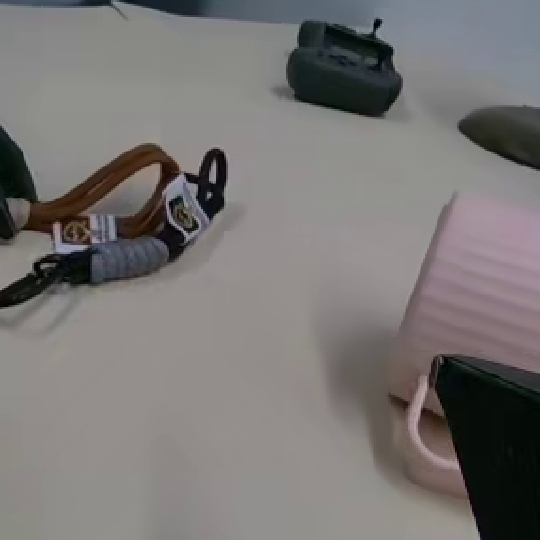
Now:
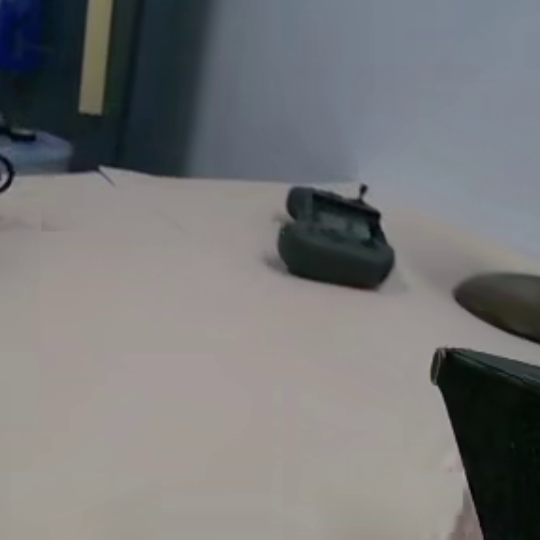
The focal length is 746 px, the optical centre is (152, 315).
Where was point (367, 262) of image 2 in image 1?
[374, 86]
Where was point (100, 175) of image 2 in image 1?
[113, 9]
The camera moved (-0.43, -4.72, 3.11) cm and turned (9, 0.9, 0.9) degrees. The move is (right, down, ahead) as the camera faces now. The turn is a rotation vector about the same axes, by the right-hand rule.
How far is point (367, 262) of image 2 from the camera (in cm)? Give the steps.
Same point in image 1: (374, 86)
Lens distortion: small
With the camera's turn undone = (374, 86) rotated by (-9, -0.9, -0.9) degrees = (351, 207)
Parallax in y = 207 - 262 = -55 px
Pixels from centre = 207 - 315 = -108 px
Depth = (focal length * move down - pixels from centre * move ahead) / parallax = (746 * (-4.72) - (-108) * 3.11) / (-55) = (-3521.12 - (-335.88)) / (-55) = -3185.24 / (-55) = 57.9 cm
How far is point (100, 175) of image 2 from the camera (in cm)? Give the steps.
Same point in image 1: (113, 9)
Lens distortion: small
With the camera's turn undone = (113, 9) rotated by (-9, -0.9, -0.9) degrees = (100, 139)
Parallax in y = 139 - 175 = -36 px
Pixels from centre = 139 - 315 = -176 px
Depth = (focal length * move down - pixels from centre * move ahead) / parallax = (746 * (-4.72) - (-176) * 3.11) / (-36) = (-3521.12 - (-547.36)) / (-36) = -2973.76 / (-36) = 82.6 cm
